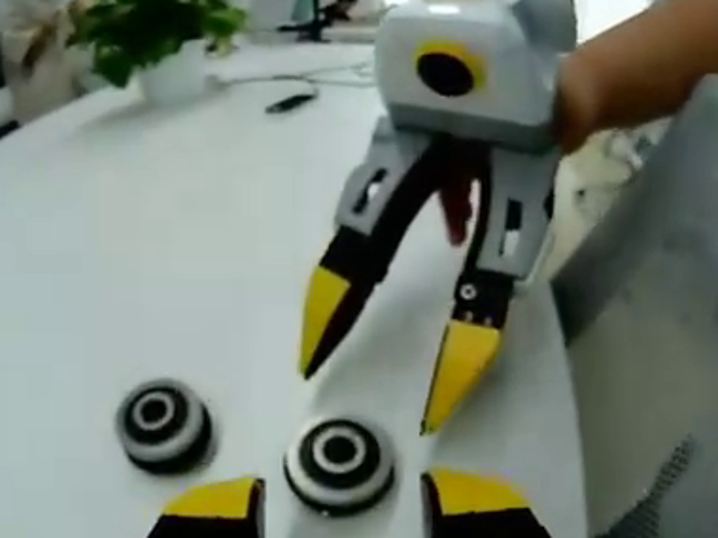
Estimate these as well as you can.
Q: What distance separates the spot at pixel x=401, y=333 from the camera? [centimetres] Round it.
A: 22
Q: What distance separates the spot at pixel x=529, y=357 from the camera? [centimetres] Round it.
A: 21
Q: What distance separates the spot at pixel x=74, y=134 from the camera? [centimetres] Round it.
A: 61
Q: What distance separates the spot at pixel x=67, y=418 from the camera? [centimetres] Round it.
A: 16
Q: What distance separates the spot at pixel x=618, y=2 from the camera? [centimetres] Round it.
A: 353
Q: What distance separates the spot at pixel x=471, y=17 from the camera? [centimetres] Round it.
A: 12
